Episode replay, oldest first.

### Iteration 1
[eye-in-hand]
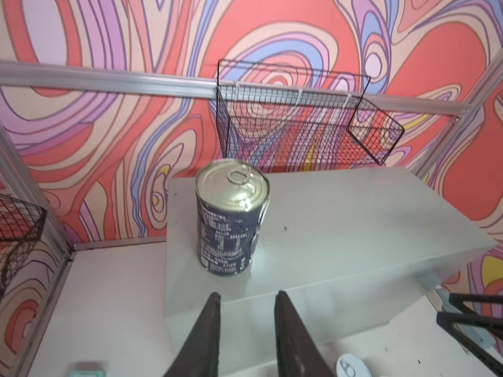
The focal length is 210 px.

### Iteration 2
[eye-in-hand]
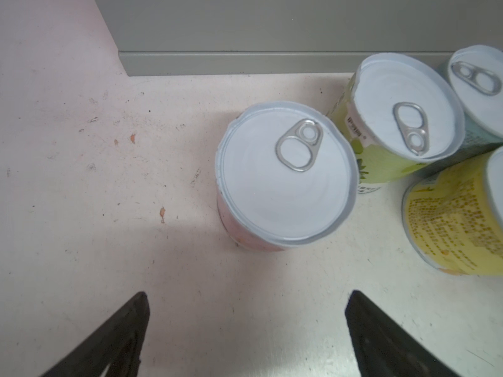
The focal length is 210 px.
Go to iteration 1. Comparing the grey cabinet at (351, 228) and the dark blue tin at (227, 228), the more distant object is the grey cabinet.
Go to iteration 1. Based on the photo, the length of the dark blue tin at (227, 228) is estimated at 0.12 m.
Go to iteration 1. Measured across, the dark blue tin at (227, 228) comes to 0.07 m.
